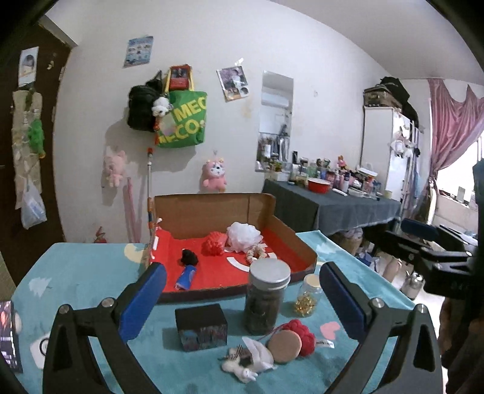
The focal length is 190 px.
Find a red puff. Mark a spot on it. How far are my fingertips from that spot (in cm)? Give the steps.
Where the fingertips would meet: pixel (242, 258), depth ≈ 13.1 cm
Red puff: pixel (215, 244), depth ≈ 44.9 cm
Ahead = object depth - fingertip depth = 44.9 - 13.1 = 31.8 cm
Right of the fingertips ≈ -6.7 cm
Down from the fingertips ≈ 5.0 cm
Distance = √(ahead² + right² + down²) = √(31.8² + (-6.7)² + 5.0²) = 32.9 cm
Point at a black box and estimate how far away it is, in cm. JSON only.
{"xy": [201, 326], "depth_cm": 20.0}
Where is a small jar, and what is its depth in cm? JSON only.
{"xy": [307, 295], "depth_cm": 28.0}
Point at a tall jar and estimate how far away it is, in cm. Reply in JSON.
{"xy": [266, 298], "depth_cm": 22.5}
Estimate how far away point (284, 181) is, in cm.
145.5
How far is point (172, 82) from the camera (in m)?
0.95
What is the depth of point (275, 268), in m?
0.24
